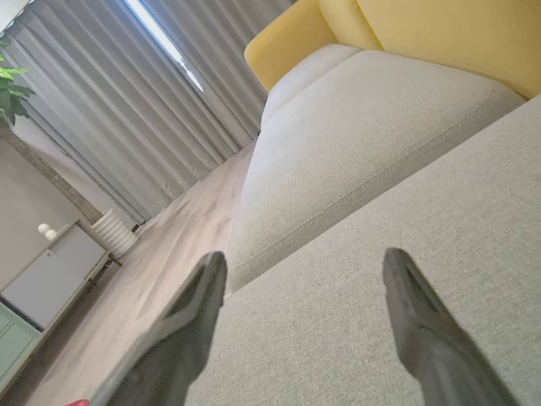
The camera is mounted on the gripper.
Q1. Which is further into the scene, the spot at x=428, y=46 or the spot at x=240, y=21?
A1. The spot at x=240, y=21

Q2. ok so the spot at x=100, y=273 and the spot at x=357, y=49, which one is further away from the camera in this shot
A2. The spot at x=100, y=273

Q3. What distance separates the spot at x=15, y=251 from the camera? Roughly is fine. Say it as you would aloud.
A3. Nine feet

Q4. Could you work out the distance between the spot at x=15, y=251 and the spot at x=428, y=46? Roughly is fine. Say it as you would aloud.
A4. Ten feet

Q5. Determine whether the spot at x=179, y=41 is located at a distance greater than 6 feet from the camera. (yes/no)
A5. Yes

